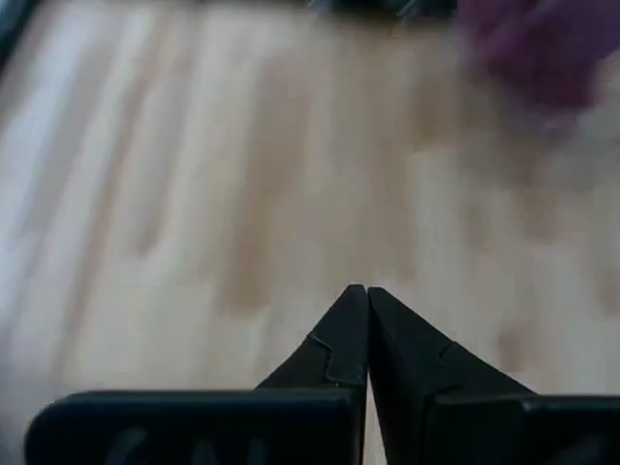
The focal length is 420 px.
Which has the larger distance to the camera, the surface at column 187, row 253 or the surface at column 149, row 82?
(a) the surface at column 187, row 253 (b) the surface at column 149, row 82
b
In the actual world, the surface at column 394, row 57 is how far from the surface at column 322, row 67?
(a) 1.8 in (b) 3.6 in
b
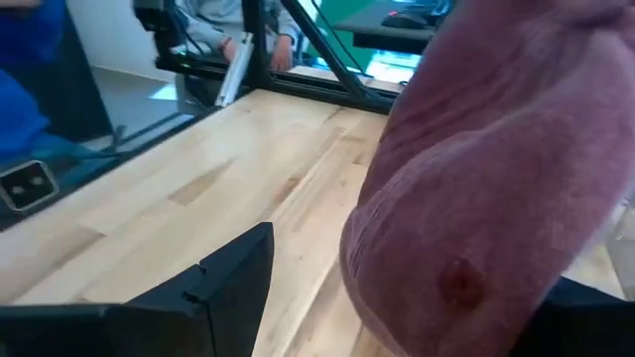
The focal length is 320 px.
Which has the larger distance to the camera, the surface at column 250, row 130 or the surface at column 385, row 87?
(a) the surface at column 250, row 130 (b) the surface at column 385, row 87
b
In the actual world, the surface at column 250, row 130 is how far from the surface at column 106, row 192?
(a) 8.8 in (b) 2.3 in (c) 4.5 in (d) 1.2 in
a
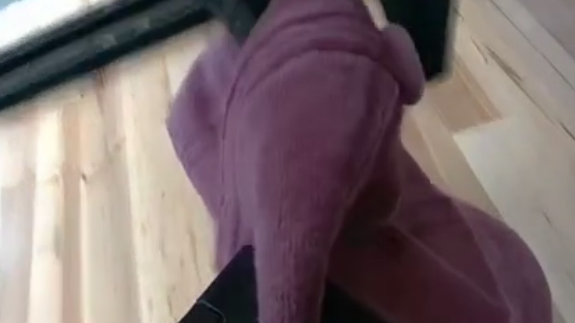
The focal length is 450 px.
Which has the larger distance to the camera, the surface at column 22, row 300 or the surface at column 132, row 36?
(a) the surface at column 22, row 300 (b) the surface at column 132, row 36
b
In the actual world, the surface at column 184, row 52 is how far from the surface at column 22, row 300?
(a) 10.0 in (b) 5.5 in
a
